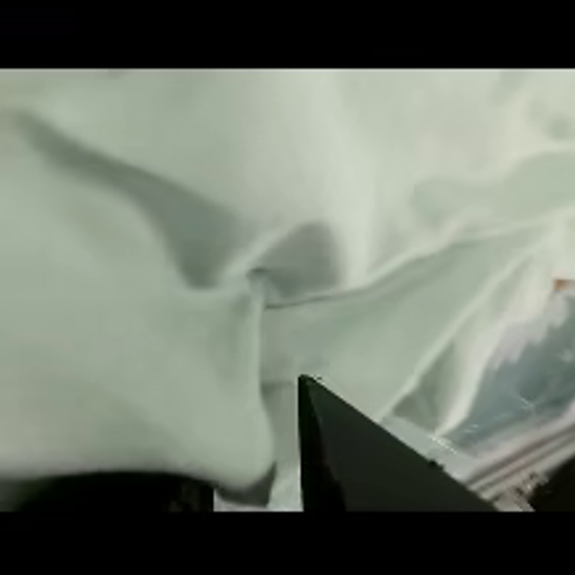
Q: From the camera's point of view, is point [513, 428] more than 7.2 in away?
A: Yes
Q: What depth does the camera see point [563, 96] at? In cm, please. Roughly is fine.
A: Approximately 24 cm.
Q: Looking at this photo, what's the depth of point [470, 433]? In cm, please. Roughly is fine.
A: 39 cm.
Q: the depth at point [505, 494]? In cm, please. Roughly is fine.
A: Roughly 49 cm from the viewpoint.
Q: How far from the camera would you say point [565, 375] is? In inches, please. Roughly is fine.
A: Roughly 17 in.
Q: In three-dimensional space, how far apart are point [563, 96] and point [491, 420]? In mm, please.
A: Somewhere around 224 mm.
